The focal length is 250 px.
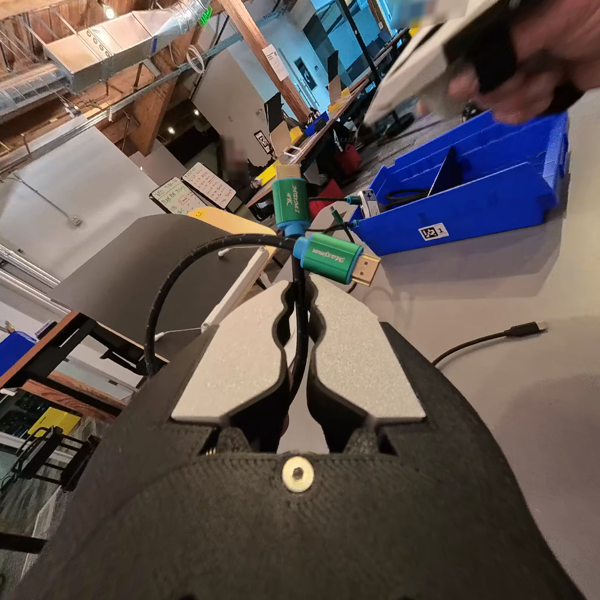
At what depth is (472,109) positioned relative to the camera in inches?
81.24

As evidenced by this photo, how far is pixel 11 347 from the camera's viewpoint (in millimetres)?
1189

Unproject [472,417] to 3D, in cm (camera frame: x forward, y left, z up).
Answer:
(6.3, -4.3, -2.9)

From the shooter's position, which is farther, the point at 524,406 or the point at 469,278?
the point at 469,278

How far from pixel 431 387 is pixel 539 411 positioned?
0.811 feet

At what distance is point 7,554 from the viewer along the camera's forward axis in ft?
8.517

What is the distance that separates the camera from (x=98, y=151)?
3912 mm

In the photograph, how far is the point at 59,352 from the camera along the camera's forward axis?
1305mm

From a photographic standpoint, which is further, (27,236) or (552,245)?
(27,236)

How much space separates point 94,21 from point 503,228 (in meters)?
5.452

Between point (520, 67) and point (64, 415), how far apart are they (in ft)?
20.831

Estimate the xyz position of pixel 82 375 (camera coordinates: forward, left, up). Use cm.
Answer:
(321.0, 276.8, -96.2)

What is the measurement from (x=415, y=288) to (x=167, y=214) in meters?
0.579

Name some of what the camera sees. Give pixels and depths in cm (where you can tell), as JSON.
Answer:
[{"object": "black braided HDMI cable", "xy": [163, 290]}, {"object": "white switch", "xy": [368, 201], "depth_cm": 51.6}, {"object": "loose black USB cable", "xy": [506, 334]}, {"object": "blue bin", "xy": [487, 201], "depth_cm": 34.1}]

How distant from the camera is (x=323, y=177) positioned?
369.1 cm

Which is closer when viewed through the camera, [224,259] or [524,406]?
[524,406]

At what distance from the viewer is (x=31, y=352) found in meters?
1.183

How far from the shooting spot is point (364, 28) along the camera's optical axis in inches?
194.57
